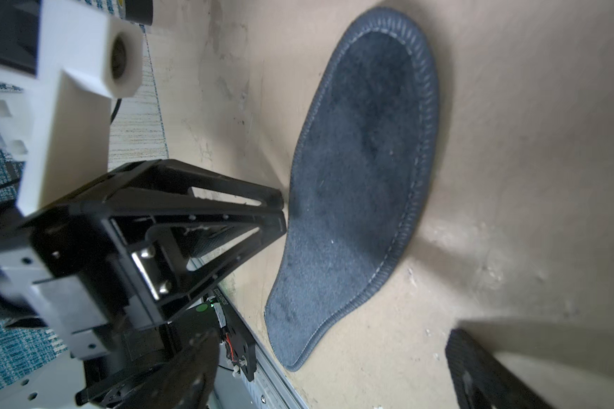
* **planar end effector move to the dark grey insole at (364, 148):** Right by 1.3cm, up by 6.3cm
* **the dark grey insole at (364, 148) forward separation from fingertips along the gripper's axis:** 4.5cm
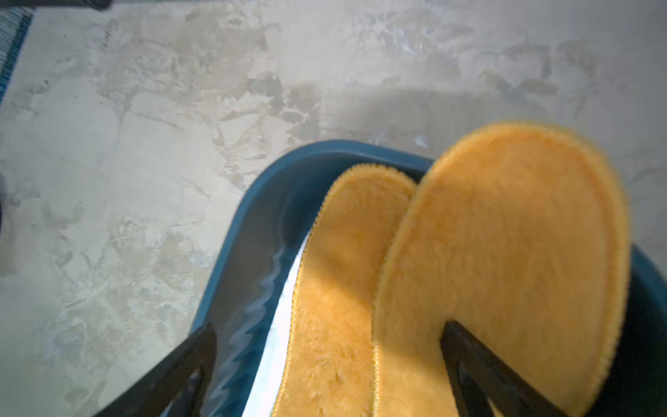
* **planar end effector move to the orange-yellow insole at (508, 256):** Right by 6.4cm, up by 3.5cm
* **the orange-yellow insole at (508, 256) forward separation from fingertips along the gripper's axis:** 0.6cm
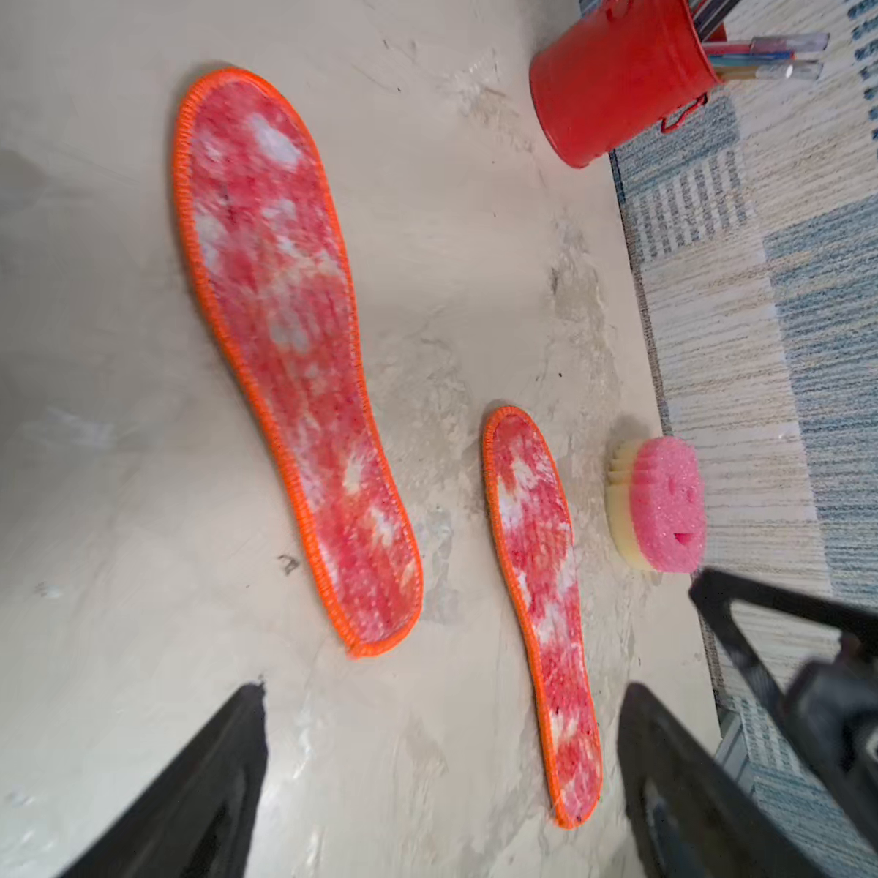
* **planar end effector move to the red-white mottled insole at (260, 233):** Left by 7.6cm, up by 6.3cm
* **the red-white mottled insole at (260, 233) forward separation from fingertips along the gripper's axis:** 15.3cm
